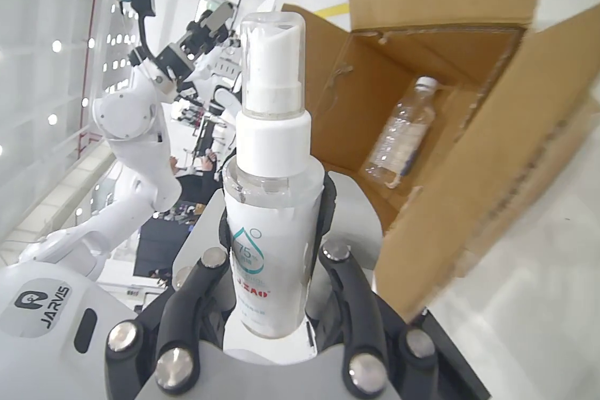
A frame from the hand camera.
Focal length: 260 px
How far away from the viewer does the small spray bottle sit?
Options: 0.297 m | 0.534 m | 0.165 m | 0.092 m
0.092 m
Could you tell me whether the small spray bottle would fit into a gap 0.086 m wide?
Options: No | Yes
Yes
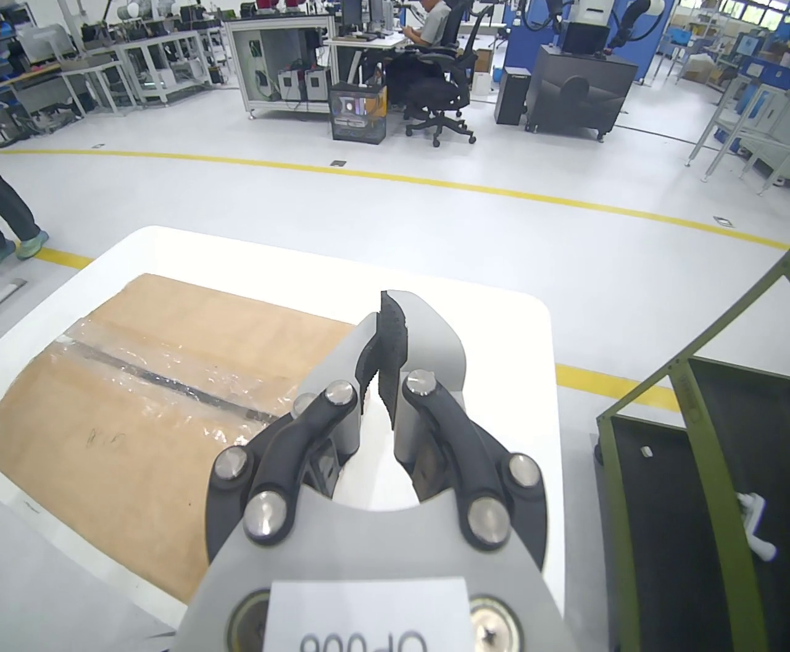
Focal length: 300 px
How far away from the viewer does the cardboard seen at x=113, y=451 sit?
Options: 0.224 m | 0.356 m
0.224 m
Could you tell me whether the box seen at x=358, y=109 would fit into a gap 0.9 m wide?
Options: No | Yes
Yes
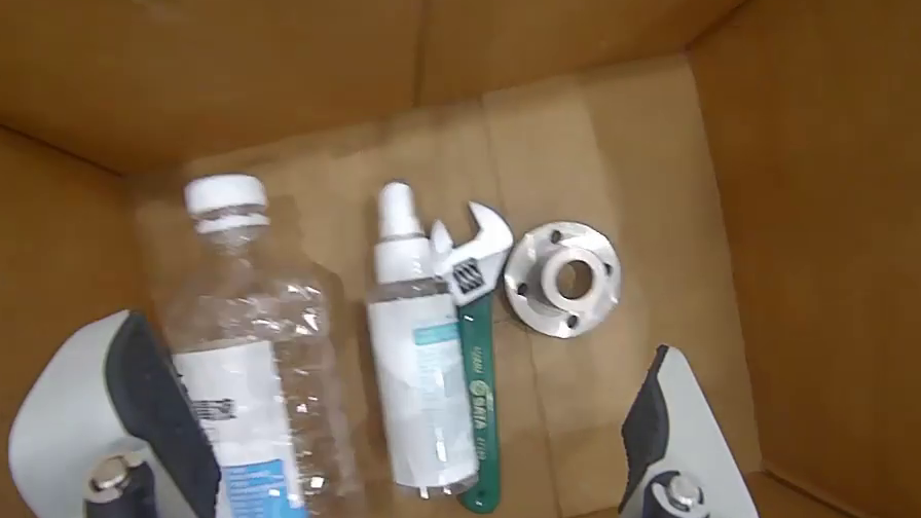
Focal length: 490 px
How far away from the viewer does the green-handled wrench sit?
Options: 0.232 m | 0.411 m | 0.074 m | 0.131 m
0.232 m
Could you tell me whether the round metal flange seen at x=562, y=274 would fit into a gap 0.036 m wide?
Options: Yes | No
No
